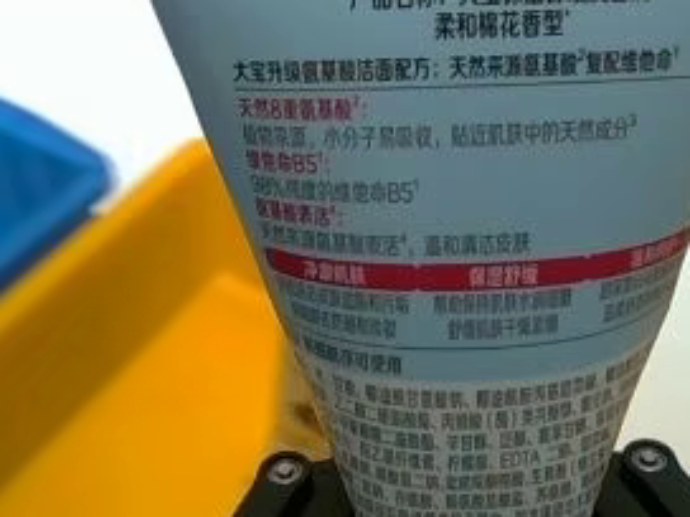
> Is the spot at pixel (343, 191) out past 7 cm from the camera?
yes
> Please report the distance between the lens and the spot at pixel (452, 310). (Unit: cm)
10.0
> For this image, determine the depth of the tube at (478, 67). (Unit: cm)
8.4
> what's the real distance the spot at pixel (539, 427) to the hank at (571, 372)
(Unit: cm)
no hank visible
